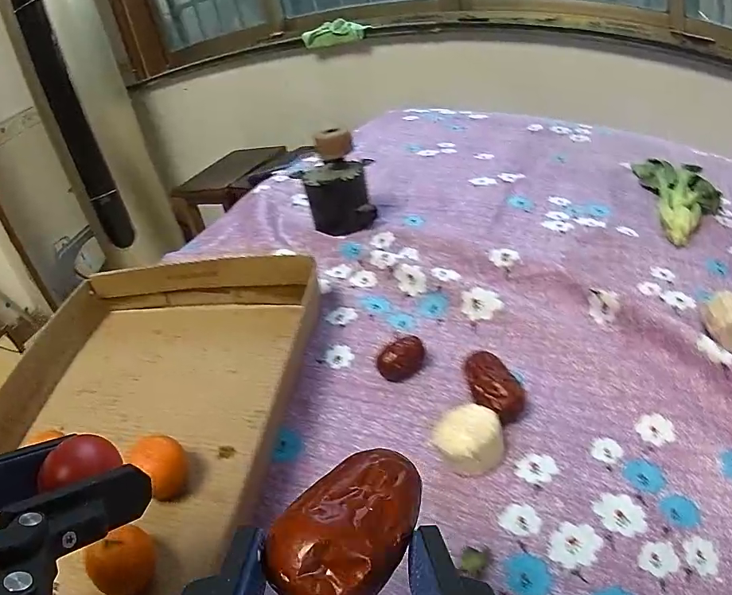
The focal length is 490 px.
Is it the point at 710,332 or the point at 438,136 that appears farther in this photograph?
the point at 438,136

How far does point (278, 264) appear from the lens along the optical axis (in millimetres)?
340

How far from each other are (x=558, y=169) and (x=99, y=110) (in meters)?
1.730

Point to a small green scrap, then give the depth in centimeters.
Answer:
(473, 561), 18.2 centimeters

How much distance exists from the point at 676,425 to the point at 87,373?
386 mm

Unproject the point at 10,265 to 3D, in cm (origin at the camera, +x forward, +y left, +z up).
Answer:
(169.7, 148.6, 22.9)

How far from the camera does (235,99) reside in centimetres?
168.0

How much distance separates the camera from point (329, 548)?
9.5 cm

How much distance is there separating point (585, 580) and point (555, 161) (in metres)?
0.478

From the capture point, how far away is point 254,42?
162.1cm

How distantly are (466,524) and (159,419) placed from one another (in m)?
0.190

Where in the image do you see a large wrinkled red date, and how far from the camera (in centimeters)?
(344, 535), 9.8 centimeters

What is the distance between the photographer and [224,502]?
22.2cm

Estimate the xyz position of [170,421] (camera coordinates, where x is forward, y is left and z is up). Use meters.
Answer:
(0.271, 0.117, -0.071)

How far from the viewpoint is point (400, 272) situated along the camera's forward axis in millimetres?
354

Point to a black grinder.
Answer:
(340, 196)

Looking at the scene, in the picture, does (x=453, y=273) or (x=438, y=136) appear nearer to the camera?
(x=453, y=273)

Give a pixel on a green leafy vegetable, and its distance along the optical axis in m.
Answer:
[676,200], 0.388 m

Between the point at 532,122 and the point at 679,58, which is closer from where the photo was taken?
the point at 532,122

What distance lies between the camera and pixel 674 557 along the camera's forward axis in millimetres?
164

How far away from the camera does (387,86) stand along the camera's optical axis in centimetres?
140.4
